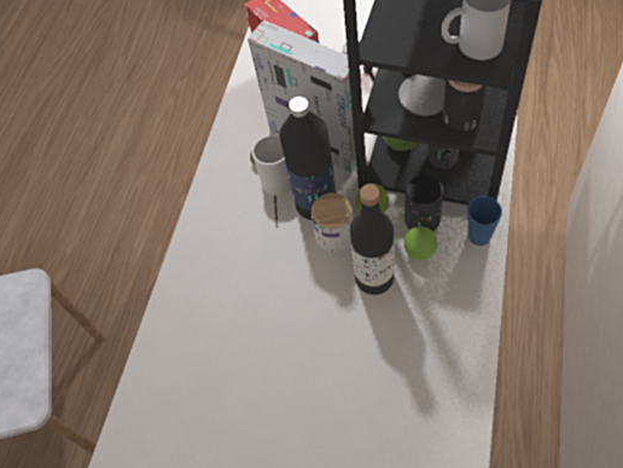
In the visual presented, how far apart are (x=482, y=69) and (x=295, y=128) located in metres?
0.33

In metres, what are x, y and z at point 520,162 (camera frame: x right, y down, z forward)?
(0.780, -0.266, 2.547)

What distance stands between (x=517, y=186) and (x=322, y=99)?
138.3 centimetres

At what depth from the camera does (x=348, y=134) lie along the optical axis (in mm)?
1372

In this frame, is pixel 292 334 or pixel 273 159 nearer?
pixel 292 334

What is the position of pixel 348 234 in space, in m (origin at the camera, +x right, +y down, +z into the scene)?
(0.071, 0.000, 1.353)

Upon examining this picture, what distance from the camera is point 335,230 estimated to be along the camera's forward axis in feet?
4.33

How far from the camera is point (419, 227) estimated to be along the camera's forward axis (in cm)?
134.2

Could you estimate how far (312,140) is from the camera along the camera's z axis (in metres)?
1.23

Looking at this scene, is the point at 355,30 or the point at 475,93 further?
the point at 475,93

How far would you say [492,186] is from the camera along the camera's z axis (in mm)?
1324

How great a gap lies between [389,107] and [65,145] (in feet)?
6.01

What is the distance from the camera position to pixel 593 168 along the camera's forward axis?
2.04 meters

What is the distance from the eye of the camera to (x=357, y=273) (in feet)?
4.25

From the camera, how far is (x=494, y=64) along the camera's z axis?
1.11m

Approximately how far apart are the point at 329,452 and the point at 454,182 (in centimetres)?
59.4
